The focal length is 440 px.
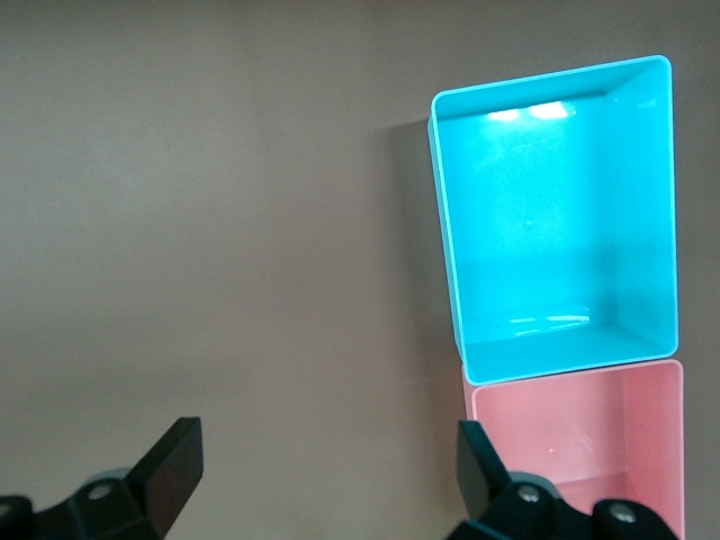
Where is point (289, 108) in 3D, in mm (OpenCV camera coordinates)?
(-88, -196, 521)

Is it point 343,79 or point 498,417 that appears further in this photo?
point 498,417

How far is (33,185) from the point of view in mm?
538

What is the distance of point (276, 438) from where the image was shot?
60.2cm

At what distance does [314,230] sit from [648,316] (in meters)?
0.41

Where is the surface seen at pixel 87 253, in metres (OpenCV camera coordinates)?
(-0.354, -0.023, 0.555)

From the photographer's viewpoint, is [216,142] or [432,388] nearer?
[216,142]

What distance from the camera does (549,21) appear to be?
0.50m

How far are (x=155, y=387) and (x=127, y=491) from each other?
536mm

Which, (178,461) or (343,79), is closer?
(178,461)

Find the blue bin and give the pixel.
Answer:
(563,359)

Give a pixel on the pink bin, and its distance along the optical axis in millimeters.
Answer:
(585,439), 588 millimeters

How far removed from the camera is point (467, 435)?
134 mm

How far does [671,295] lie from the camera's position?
46.0 cm

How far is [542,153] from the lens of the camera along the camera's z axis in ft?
1.74

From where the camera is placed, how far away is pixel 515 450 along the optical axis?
1.939ft

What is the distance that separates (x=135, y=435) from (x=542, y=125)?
2.216ft

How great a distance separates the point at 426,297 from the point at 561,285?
17.5 centimetres

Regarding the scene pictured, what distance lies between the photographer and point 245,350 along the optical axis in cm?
57.8
